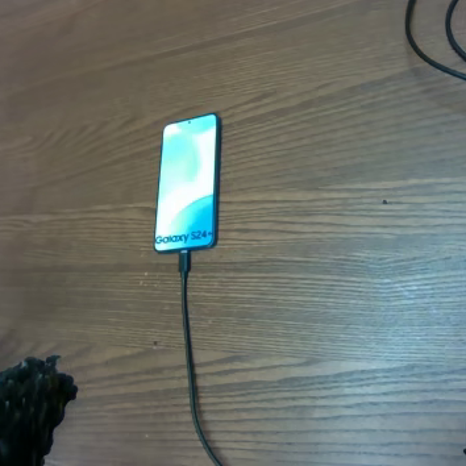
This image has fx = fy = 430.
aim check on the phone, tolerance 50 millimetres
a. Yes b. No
b. No
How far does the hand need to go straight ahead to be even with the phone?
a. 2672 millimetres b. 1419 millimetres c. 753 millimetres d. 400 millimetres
d. 400 millimetres
